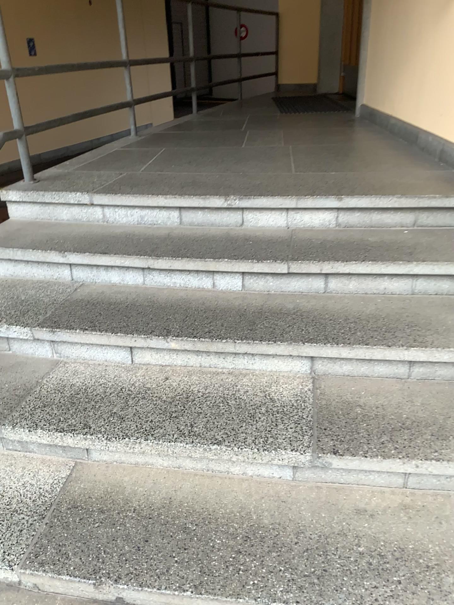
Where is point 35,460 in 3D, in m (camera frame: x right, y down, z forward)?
(-0.58, 0.50, 1.52)

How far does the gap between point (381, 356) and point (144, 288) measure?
0.90 meters

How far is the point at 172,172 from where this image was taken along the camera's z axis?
244 centimetres

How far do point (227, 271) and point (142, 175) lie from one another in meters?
0.88

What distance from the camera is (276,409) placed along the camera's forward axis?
1498mm

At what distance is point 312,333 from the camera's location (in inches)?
63.5

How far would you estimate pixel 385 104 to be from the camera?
328 centimetres

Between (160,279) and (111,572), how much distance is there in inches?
41.0

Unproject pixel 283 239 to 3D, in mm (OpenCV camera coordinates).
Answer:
(217, -215, 1885)

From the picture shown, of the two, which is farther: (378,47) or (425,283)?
(378,47)

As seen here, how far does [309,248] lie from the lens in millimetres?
1816

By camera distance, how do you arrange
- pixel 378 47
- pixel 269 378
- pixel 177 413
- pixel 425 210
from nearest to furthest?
pixel 177 413 → pixel 269 378 → pixel 425 210 → pixel 378 47

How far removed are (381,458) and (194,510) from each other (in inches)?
20.3

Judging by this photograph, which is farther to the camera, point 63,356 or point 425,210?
point 425,210

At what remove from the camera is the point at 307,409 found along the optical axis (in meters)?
1.49

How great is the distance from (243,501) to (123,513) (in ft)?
1.06

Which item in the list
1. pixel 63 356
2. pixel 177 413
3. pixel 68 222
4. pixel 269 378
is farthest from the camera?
pixel 68 222

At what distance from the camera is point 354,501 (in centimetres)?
134

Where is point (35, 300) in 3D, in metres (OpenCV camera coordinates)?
(-0.72, 0.02, 1.89)

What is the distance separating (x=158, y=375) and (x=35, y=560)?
0.63 meters

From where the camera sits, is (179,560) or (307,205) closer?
(179,560)

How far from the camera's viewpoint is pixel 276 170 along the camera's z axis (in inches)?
93.9

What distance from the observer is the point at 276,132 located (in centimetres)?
361
